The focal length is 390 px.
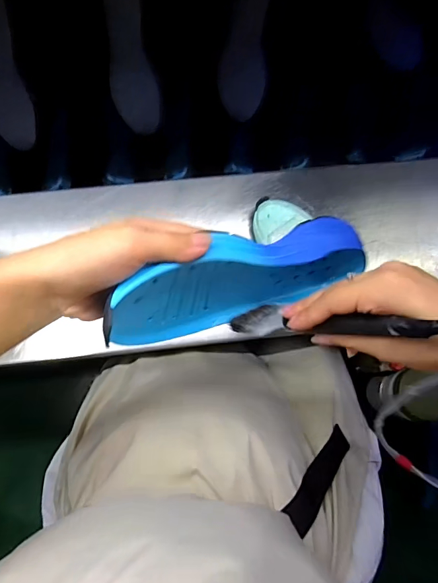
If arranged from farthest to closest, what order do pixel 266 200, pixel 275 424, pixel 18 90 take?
1. pixel 18 90
2. pixel 266 200
3. pixel 275 424

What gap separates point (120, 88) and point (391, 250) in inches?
18.55

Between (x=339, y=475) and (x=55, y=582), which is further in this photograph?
(x=339, y=475)

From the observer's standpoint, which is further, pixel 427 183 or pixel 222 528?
pixel 427 183

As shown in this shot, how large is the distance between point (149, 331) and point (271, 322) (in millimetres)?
101

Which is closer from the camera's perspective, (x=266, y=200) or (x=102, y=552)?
(x=102, y=552)

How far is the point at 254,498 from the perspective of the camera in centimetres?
36.4

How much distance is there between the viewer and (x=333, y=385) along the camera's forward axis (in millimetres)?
530

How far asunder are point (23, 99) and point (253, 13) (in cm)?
36.8

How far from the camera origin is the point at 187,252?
0.815 feet

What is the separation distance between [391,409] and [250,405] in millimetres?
147

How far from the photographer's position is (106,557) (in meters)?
0.202

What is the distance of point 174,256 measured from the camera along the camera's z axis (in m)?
0.245

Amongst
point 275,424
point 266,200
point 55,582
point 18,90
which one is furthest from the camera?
point 18,90

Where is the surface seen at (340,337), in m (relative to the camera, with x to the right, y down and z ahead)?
(0.084, 0.032, 0.273)

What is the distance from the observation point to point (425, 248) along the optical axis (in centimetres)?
55.5

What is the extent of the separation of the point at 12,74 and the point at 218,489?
2.060 feet

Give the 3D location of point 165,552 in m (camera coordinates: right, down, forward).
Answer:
(-0.028, 0.138, 0.205)

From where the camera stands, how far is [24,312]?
23.9 centimetres

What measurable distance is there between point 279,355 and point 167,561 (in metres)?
0.397

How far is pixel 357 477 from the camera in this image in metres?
0.484

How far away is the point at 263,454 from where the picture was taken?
38.7 cm

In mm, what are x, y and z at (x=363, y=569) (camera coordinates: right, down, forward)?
(158, 304, 428)
